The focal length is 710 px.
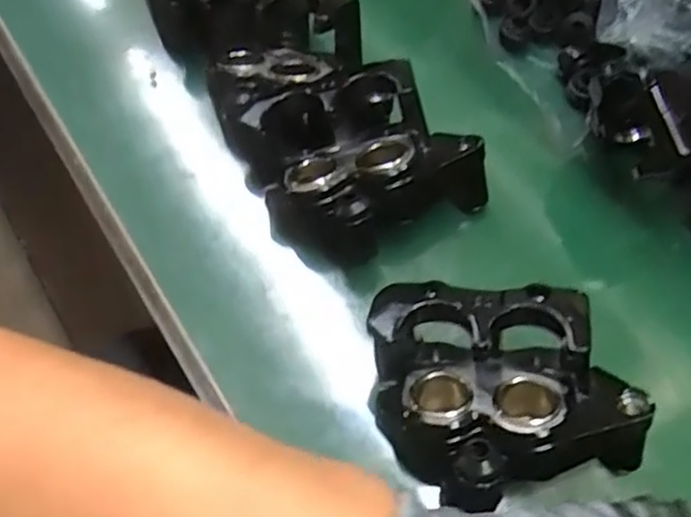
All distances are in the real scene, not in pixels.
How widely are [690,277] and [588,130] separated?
3.72 inches

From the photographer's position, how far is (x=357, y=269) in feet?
1.178

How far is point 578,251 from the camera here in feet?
1.394

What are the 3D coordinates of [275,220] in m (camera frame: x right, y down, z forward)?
(-0.035, -0.019, 0.350)

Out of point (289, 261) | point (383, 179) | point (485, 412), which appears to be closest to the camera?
point (485, 412)

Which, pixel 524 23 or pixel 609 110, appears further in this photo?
pixel 524 23

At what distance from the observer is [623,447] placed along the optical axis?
10.76 inches

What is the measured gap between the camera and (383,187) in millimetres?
310

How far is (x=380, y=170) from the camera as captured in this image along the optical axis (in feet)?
1.025

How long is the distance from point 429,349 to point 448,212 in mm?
80

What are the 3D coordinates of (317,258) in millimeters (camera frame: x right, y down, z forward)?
(-14, 0, 352)

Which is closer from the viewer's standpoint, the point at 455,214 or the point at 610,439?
the point at 610,439

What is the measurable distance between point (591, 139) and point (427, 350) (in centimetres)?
15.6

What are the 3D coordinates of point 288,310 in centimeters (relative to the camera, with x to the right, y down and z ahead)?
(-11.4, 10.3, 140.4)

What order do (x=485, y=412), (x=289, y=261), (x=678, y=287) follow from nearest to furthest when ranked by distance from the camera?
1. (x=485, y=412)
2. (x=678, y=287)
3. (x=289, y=261)

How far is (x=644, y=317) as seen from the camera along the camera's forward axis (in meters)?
0.421

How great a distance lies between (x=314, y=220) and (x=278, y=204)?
26mm

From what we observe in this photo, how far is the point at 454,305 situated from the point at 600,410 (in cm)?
7.0

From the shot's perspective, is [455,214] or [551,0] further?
[551,0]

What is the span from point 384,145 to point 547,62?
0.126 m

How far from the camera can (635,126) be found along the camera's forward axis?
339mm

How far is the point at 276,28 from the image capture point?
0.359 metres

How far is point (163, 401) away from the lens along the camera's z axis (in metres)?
0.256
